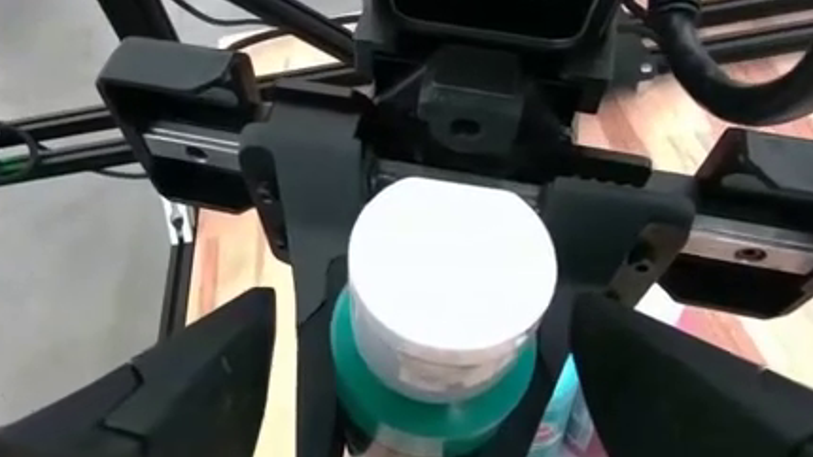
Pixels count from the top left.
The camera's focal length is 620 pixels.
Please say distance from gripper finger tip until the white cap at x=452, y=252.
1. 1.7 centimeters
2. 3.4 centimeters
2
